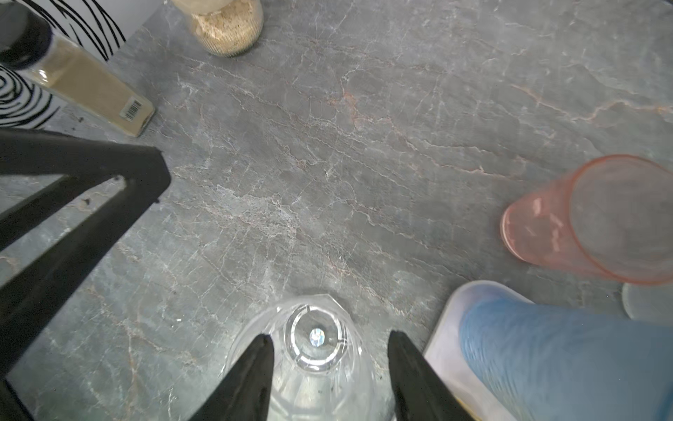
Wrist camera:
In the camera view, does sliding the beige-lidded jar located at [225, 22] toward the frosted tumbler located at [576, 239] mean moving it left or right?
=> right
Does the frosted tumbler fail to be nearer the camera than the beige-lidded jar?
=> no
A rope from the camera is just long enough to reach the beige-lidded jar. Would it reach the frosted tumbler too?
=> yes
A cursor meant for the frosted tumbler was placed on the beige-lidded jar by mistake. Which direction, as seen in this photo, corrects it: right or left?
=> right
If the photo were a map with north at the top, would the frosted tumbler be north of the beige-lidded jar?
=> no
